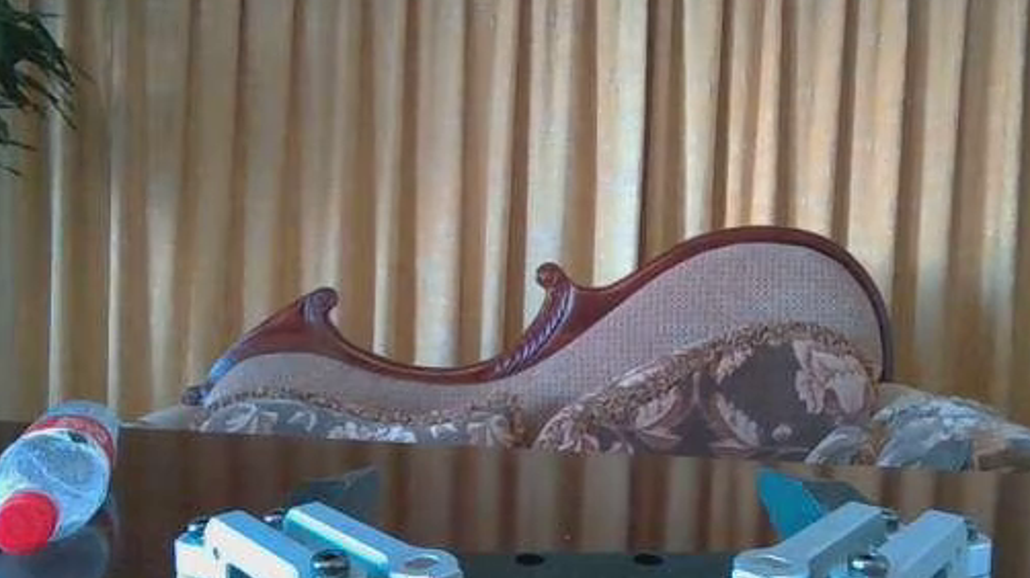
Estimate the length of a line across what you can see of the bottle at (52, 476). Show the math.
True size ≈ 6.8 cm
Edge pixels: (16, 440), (90, 514)
Size in pixels = sqrt((90 - 16)^2 + (514 - 440)^2) = 105 px
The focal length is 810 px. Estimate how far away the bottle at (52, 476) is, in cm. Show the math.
Depth = focal length * true size / size in pixels = 810 * 6.8 / 105 = 52.5 cm
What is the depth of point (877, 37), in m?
2.418
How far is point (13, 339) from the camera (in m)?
2.583
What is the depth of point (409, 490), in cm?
60.7
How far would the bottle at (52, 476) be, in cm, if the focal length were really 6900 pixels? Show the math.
Depth = focal length * true size / size in pixels = 6900 * 6.8 / 105 = 446.9 cm
